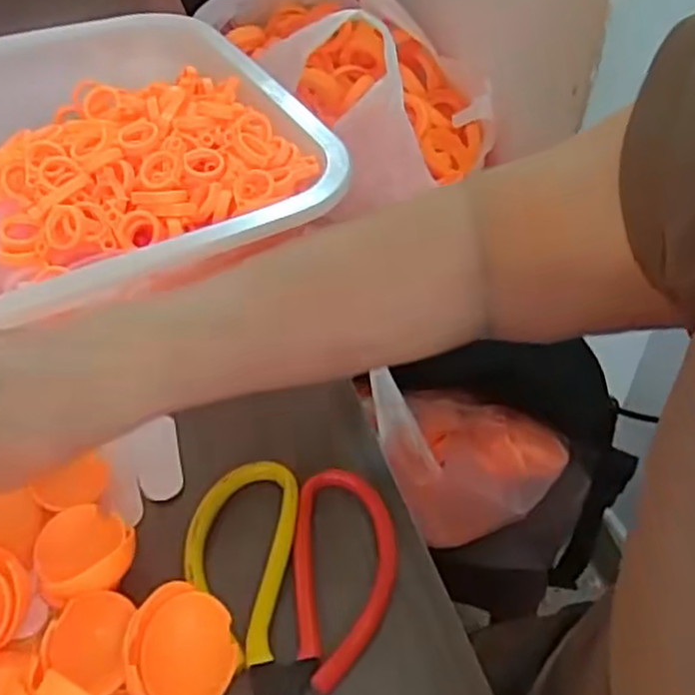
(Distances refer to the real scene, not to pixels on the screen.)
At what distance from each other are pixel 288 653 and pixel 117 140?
0.28 m

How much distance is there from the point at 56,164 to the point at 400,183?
338 mm

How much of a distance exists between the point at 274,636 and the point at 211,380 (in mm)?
111

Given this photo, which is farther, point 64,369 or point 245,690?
point 245,690

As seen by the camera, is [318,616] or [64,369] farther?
[318,616]

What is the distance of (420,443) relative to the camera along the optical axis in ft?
1.78

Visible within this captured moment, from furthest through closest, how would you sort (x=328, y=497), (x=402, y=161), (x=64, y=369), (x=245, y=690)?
(x=402, y=161), (x=328, y=497), (x=245, y=690), (x=64, y=369)

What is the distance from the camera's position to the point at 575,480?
0.69 metres

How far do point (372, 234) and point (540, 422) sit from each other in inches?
15.76

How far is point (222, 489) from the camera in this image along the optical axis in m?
0.36

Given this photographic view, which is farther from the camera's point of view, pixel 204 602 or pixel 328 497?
pixel 328 497

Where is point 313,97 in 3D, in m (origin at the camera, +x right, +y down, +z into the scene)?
(-0.037, -0.269, 0.755)

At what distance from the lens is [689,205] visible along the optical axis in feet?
0.73

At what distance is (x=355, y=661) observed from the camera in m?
0.31

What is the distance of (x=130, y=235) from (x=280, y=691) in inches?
9.11

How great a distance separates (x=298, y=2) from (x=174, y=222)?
494 millimetres

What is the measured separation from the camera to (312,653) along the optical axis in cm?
31.7

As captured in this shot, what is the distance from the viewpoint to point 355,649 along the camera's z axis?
1.035 feet

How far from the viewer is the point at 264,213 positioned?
375mm

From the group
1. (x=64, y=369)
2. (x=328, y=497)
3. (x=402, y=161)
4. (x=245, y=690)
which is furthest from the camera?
(x=402, y=161)

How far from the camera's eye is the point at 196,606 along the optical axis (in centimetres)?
31.0

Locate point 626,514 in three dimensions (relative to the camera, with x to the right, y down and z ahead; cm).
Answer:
(28.0, 16.2, 76.8)

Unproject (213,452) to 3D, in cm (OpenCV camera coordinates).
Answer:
(-6.7, 5.0, 37.9)
